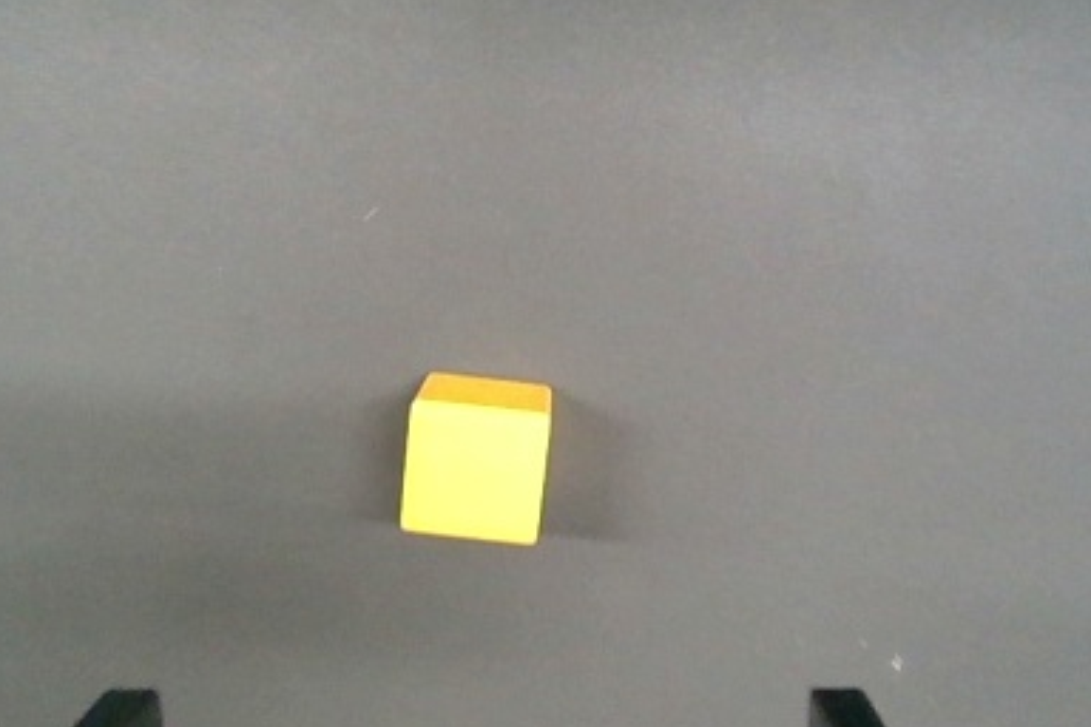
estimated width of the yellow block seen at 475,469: 1.9 in
